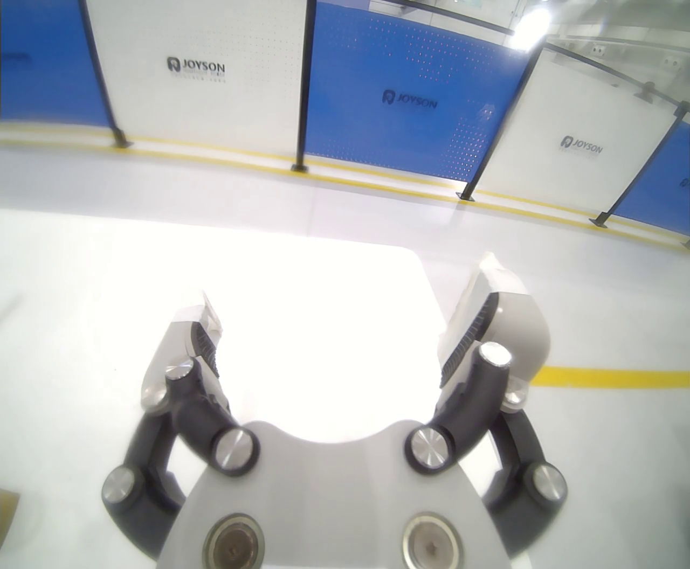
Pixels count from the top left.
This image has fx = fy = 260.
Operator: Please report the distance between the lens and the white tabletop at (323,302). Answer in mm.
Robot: 365 mm
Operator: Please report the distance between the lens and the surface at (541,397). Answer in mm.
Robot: 1060 mm
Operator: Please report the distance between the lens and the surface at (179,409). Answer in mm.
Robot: 71 mm
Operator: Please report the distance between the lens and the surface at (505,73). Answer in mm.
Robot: 1634 mm
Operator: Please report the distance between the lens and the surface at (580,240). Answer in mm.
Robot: 2074 mm
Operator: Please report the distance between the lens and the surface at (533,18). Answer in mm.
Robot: 1425 mm
